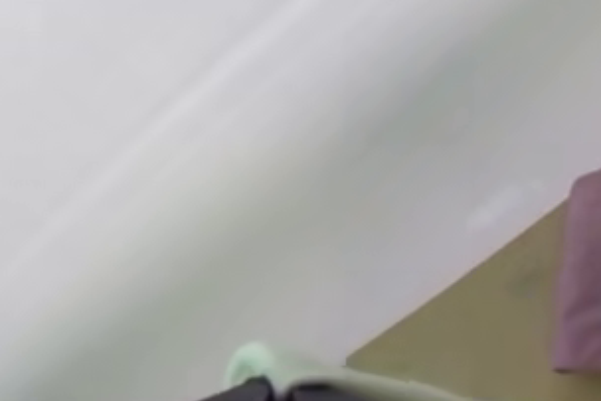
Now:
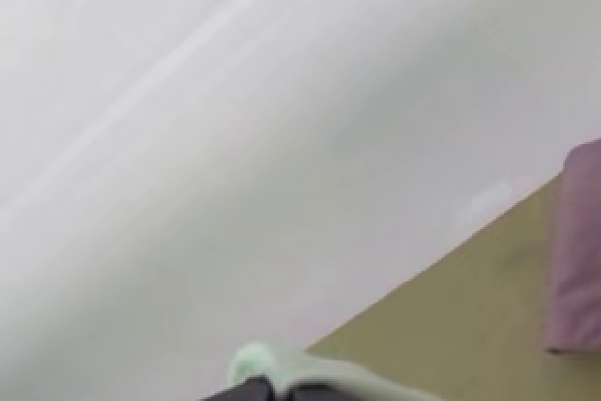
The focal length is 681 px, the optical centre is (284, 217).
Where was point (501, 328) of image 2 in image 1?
[511, 349]
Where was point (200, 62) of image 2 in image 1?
[224, 103]
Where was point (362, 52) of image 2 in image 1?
[377, 89]
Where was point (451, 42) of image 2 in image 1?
[461, 77]
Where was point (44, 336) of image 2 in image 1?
[75, 362]
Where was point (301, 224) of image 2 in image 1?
[321, 251]
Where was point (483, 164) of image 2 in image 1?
[493, 191]
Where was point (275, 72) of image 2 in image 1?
[295, 110]
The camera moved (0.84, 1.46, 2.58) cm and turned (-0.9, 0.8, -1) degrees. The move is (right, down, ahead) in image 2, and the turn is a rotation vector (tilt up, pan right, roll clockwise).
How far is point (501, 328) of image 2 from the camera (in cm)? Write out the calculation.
In image 1: (511, 349)
Lens distortion: too large to triangulate
Depth by eye ≈ 42.9 cm
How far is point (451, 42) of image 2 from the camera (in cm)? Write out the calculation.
In image 1: (461, 77)
Lens distortion: too large to triangulate
Depth by eye ≈ 45.4 cm
